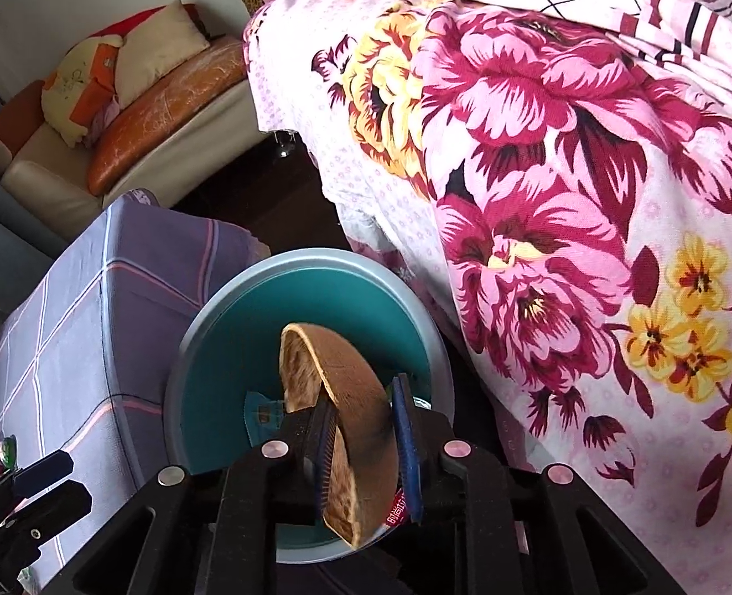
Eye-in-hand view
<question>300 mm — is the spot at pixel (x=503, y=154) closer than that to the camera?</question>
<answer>yes</answer>
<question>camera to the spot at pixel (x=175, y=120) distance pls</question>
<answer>74.6 cm</answer>
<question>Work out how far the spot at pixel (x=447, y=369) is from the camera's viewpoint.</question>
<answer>19.5 cm</answer>
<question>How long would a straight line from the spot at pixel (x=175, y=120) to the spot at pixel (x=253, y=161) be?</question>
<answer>40.7 cm</answer>
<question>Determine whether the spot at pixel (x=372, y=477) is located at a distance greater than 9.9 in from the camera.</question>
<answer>no</answer>
